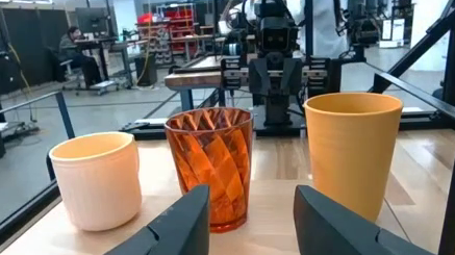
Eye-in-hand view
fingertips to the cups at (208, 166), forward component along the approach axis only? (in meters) roughly 0.201 m
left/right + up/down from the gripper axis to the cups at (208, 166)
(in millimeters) 29 mm left, 76 mm down
